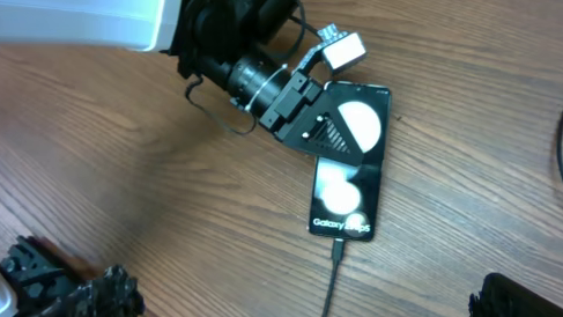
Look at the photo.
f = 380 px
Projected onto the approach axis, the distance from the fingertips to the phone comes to 0.290 m.
